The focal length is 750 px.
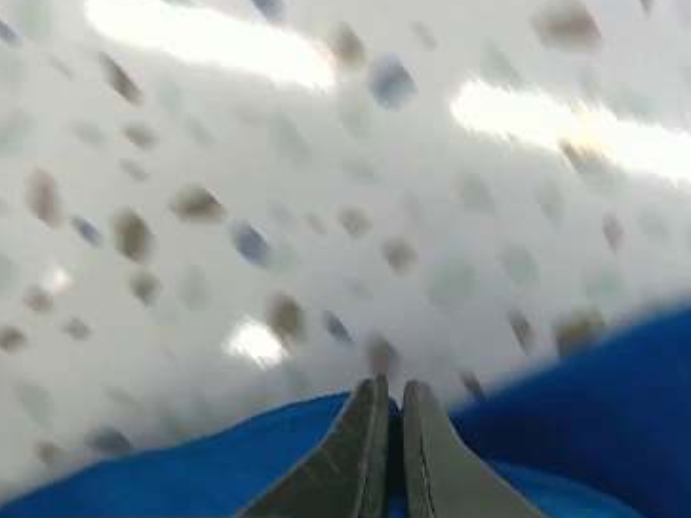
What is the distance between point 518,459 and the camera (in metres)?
0.271

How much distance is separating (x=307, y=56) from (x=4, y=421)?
20.3 centimetres

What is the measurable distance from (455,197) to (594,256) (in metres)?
0.055

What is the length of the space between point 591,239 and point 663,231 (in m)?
0.025

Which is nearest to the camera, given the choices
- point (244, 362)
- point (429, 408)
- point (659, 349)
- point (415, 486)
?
point (415, 486)

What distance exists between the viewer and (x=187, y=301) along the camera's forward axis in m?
0.304

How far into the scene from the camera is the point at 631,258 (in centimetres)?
26.3

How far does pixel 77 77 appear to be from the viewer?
0.306m

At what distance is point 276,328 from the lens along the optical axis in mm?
297

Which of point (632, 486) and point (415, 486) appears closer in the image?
point (415, 486)

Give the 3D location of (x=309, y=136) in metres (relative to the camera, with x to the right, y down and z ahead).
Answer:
(-0.013, -0.046, 0.286)

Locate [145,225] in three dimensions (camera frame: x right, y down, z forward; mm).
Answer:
(-79, -13, 305)

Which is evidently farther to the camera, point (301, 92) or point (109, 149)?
point (109, 149)

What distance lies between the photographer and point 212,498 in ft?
0.969

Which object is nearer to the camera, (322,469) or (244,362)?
(322,469)

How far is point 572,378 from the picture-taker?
26.5 centimetres

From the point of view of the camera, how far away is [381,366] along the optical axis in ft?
0.946

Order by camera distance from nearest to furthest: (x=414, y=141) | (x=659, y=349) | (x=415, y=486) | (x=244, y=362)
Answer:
1. (x=415, y=486)
2. (x=659, y=349)
3. (x=414, y=141)
4. (x=244, y=362)

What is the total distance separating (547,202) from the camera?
26.8cm

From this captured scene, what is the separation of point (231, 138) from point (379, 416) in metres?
0.196

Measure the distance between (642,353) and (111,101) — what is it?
0.730 feet

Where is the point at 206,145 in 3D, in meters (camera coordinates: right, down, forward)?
(-0.053, -0.043, 0.296)

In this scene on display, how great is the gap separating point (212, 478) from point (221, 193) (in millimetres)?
113
